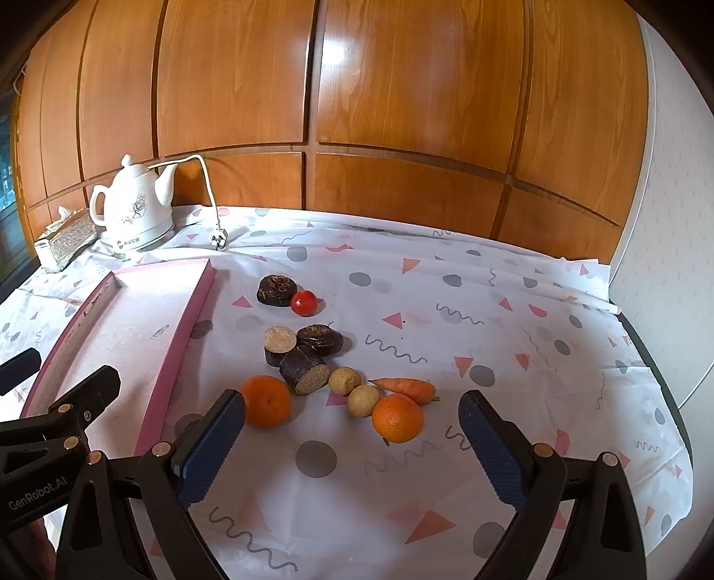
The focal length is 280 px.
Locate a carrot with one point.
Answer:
(406, 387)

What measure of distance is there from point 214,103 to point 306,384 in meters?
0.543

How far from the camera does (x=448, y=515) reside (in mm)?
142

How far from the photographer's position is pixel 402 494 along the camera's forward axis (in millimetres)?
158

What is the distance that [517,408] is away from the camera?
22.0 centimetres

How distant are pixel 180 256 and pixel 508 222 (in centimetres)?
59.2

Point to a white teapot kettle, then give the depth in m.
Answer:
[134, 209], 0.351 m

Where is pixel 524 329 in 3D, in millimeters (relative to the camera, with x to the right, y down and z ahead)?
(234, 24, 315)

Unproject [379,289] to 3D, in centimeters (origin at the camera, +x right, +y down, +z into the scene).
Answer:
(3.9, -2.9, 35.6)

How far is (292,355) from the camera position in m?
0.216

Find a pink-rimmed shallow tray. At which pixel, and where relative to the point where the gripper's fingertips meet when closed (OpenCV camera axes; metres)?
(196, 308), offset (-0.172, -0.041, 0.142)

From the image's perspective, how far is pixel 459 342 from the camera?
0.290m

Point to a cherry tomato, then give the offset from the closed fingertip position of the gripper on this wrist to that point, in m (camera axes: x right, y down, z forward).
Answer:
[303, 303], offset (-0.052, -0.046, 0.166)

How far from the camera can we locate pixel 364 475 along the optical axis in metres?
0.170

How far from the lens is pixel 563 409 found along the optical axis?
213 millimetres

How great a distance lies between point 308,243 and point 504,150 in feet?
1.300

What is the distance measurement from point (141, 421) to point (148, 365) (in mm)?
65

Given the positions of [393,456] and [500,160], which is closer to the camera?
[393,456]

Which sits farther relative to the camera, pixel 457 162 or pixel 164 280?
pixel 457 162

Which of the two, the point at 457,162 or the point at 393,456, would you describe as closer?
the point at 393,456

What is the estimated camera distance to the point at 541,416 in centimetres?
21.0
